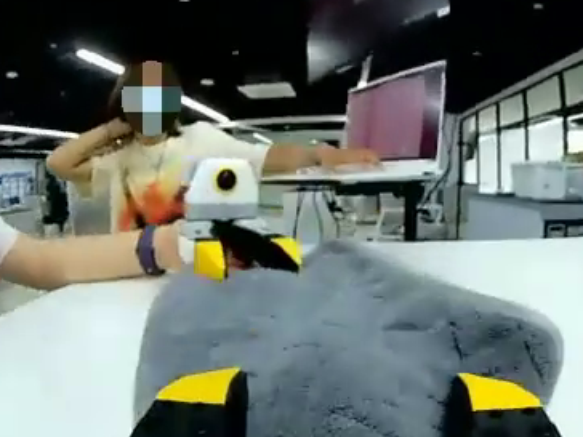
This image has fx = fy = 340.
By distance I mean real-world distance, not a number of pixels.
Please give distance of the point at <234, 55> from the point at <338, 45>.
3731 millimetres
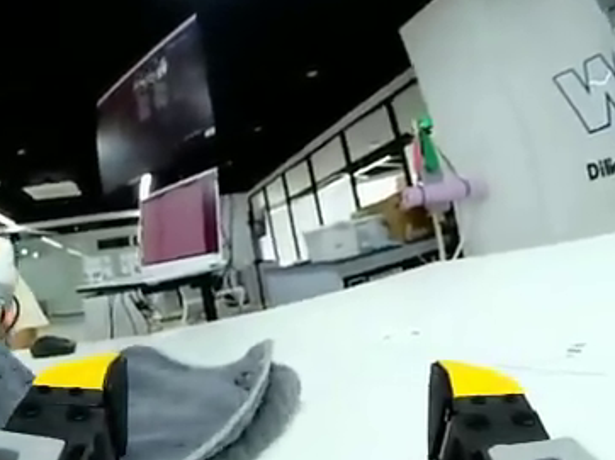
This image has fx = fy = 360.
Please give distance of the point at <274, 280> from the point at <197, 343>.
2466 millimetres
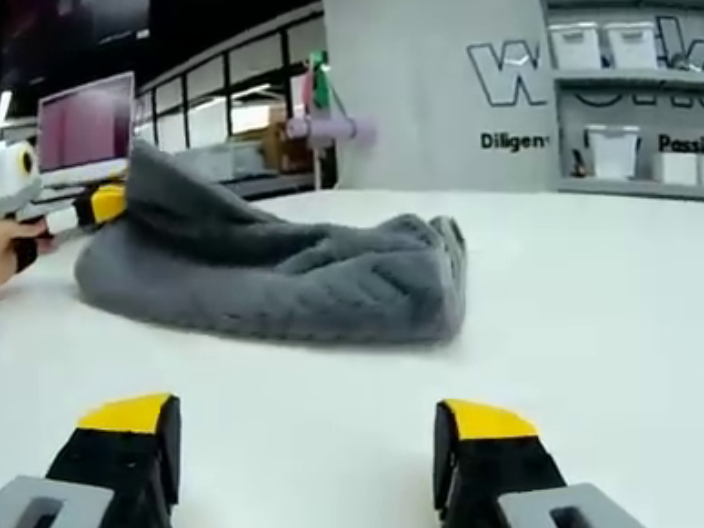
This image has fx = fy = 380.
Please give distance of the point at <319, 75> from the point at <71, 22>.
2071 millimetres
